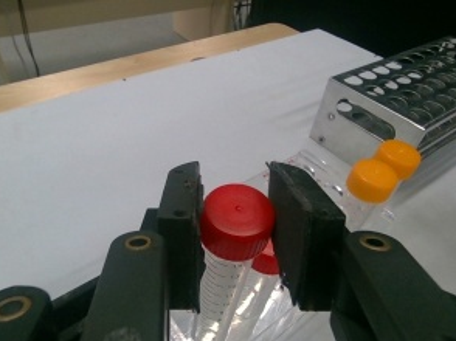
Question: Which one is more in the foreground, the orange cap at <373, 180> or the red cap at <238, 217>?
Answer: That's the red cap.

Question: 0.9 centimeters of clearance, enough for the orange cap at <373, 180>?
Answer: No.

Question: How far into the scene is the perforated metal rack, counting from the camera?
Answer: Roughly 31 centimeters from the viewpoint.

